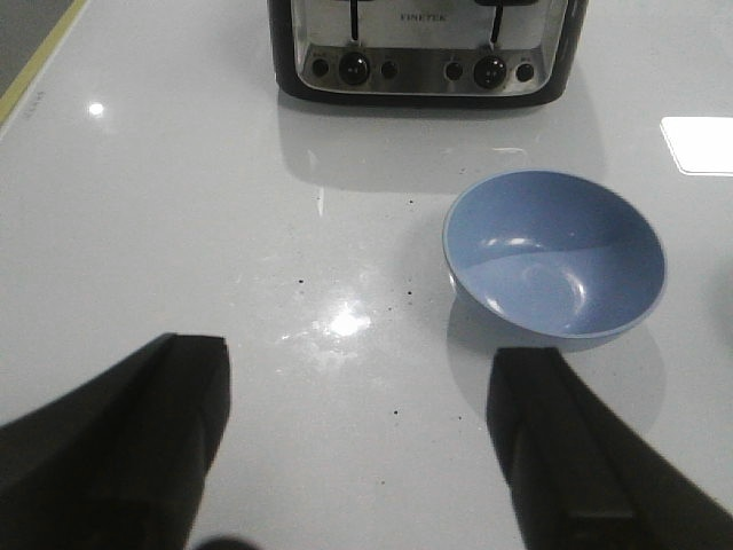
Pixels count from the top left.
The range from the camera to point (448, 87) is 485 mm.
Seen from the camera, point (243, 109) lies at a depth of 527 mm.
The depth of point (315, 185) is 462 mm.
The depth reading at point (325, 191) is 457 mm.
